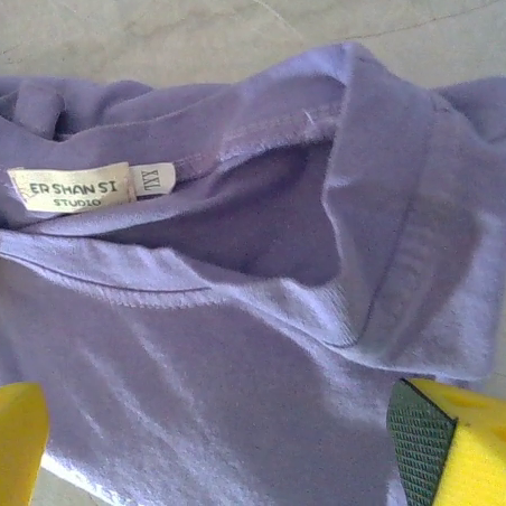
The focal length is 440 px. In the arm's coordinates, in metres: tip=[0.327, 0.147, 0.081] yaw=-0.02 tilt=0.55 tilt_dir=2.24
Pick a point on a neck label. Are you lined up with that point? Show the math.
Neck label: at (87, 185)
Where the gripper would land: (273, 343)
Error right in the image: about -0.054 m
Error up in the image: about 0.051 m
Image right, in the arm's axes = (cos(yaw), sin(yaw)) = (cos(-0.02), sin(-0.02)) = (1.000, -0.020)
Image up, in the arm's axes = (-sin(yaw), cos(yaw)) = (0.020, 1.000)
Move = error right * image right + error up * image up = -0.054 * (1.000, -0.020) + 0.051 * (0.020, 1.000) = (-0.053, 0.052) m
Goal = tip + move = (0.327, 0.147) + (-0.053, 0.052) = (0.274, 0.199) m
Length of the move = sqrt((-0.053)^2 + 0.052^2) = 0.074 m
Lined up (within 0.02 m)? 0.074 >= 0.02, so no
